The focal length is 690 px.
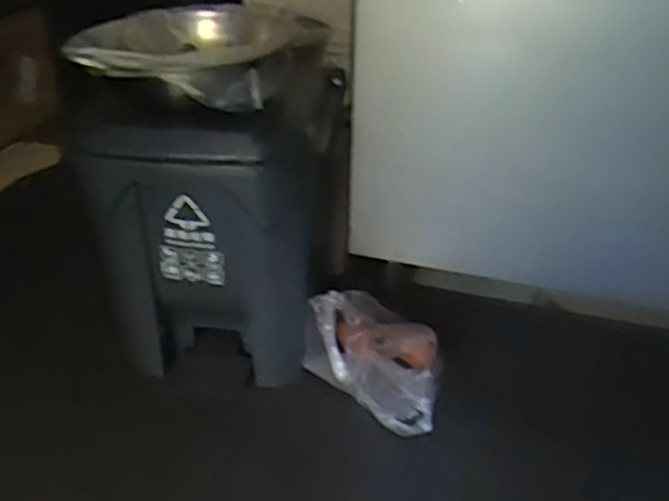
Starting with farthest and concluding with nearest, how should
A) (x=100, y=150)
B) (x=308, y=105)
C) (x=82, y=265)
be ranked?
(x=82, y=265) → (x=308, y=105) → (x=100, y=150)

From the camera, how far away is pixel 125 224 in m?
0.978

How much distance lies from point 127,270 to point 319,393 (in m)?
0.353

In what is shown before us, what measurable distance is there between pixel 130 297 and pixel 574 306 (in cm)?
79.3

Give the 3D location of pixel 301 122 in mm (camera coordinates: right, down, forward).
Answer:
(-50, -191, 1021)

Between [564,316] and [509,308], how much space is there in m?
0.104

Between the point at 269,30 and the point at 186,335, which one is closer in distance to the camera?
the point at 269,30

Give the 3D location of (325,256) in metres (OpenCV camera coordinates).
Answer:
(-0.017, 0.011, 1.337)

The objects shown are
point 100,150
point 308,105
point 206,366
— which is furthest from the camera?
point 206,366

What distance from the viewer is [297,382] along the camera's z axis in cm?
110.4

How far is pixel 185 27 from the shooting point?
103.6cm

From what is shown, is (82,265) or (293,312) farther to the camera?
(82,265)

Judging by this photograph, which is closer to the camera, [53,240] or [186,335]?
[186,335]

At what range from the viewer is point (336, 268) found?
135.1 centimetres

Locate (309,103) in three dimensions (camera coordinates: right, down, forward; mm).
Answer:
(-37, -221, 1029)

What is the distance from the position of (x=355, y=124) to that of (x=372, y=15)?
0.163 m

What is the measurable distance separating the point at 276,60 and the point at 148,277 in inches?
14.75

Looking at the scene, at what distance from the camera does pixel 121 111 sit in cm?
90.7

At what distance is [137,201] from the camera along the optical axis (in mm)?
945

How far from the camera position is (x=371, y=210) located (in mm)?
1131

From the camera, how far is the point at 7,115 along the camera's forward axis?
5.800 ft

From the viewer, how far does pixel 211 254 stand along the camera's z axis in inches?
38.89

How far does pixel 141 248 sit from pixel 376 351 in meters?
0.384
